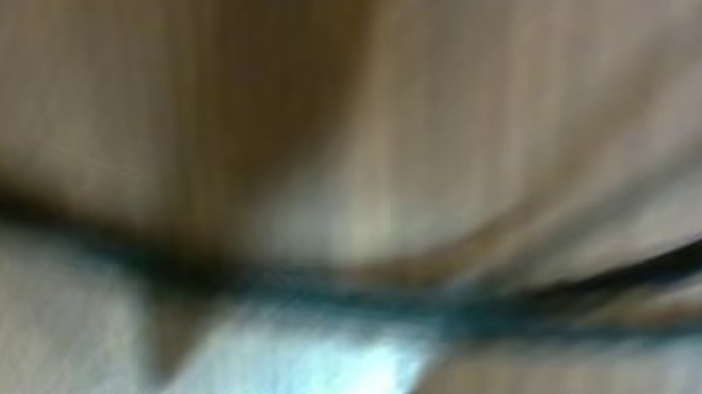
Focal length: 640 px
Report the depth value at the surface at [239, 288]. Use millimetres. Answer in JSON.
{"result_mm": 84}
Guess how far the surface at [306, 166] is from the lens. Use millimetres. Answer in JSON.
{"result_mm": 75}
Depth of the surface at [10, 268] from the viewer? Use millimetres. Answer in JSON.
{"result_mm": 91}
